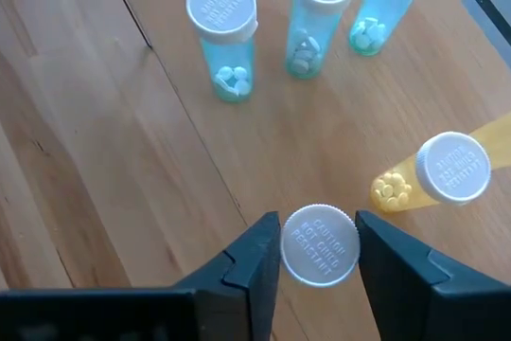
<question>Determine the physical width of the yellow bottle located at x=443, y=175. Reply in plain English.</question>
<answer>That'd be about 0.021 metres.</answer>
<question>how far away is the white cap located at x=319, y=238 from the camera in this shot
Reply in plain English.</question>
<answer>Approximately 0.101 metres.</answer>
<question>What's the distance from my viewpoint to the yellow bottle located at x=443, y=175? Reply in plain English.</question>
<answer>0.109 metres.</answer>
